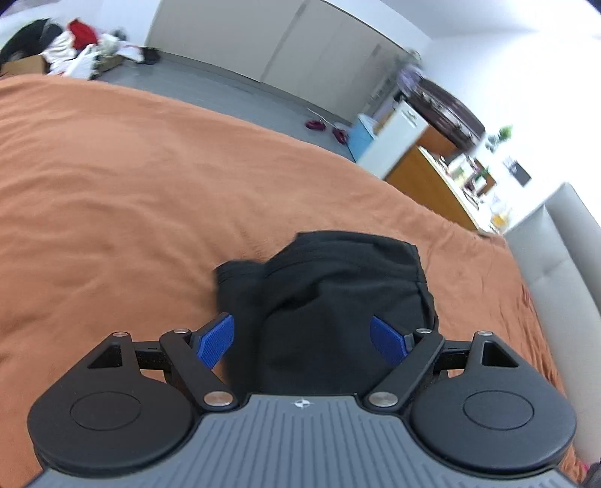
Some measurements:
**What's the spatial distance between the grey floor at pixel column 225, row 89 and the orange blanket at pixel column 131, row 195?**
About 2.19 meters.

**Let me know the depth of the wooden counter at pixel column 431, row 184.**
Approximately 1.31 meters.

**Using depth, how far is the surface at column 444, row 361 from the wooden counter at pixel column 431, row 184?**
I'd say 1.42 meters.

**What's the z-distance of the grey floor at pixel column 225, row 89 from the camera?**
2.01 meters, roughly.

